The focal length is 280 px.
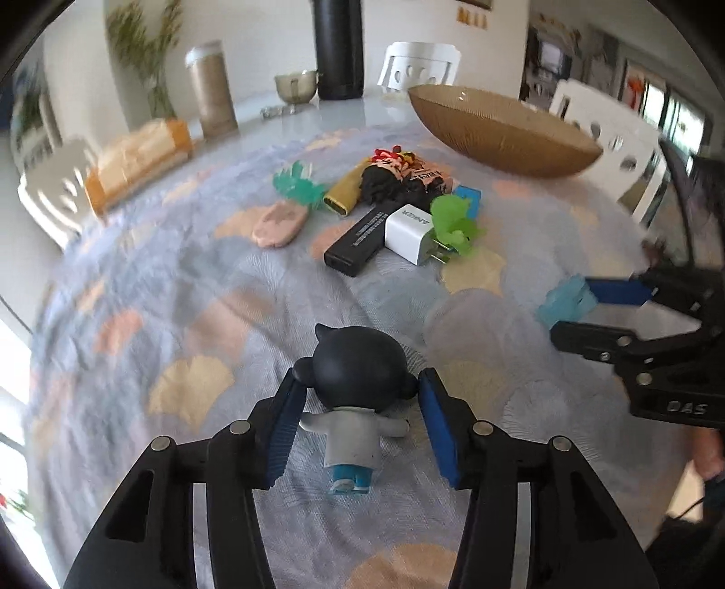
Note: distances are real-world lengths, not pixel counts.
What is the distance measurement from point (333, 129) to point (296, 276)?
30.5 centimetres

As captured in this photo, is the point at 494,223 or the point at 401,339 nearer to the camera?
the point at 401,339

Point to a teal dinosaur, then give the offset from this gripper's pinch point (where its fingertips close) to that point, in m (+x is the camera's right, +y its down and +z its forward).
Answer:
(297, 186), offset (-0.049, -0.128, 0.075)

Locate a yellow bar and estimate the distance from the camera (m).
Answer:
[345,193], 0.210 m

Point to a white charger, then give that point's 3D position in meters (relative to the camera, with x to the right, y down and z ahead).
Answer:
[410,234], at (0.031, -0.042, 0.165)

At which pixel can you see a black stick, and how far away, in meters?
(360, 236), 0.178 meters

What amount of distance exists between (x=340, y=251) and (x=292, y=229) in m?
0.047

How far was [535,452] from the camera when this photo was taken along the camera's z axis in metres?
0.064

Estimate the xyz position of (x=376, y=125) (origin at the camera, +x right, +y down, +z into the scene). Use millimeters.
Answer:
(26, -271, 364)

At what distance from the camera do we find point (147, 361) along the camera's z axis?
13.4 centimetres

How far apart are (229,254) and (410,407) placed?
0.161m

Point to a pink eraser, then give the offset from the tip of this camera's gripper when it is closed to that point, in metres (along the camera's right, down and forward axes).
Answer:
(279, 224), offset (-0.058, -0.092, 0.063)

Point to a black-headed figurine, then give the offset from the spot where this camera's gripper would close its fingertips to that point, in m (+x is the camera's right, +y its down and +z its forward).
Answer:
[356, 399], offset (-0.001, 0.002, -0.028)

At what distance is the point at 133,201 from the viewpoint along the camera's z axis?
0.907ft

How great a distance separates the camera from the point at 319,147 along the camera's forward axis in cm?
31.0

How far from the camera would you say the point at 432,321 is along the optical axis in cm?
15.0

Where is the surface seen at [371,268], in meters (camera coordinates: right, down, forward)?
(0.008, -0.022, 0.176)

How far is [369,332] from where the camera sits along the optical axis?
0.115m

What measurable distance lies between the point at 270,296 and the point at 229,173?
0.215m

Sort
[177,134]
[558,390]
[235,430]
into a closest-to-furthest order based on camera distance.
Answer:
1. [235,430]
2. [558,390]
3. [177,134]

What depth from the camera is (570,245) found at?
7.45 inches

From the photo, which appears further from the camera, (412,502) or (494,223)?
(494,223)

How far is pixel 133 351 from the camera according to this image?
13.8 centimetres
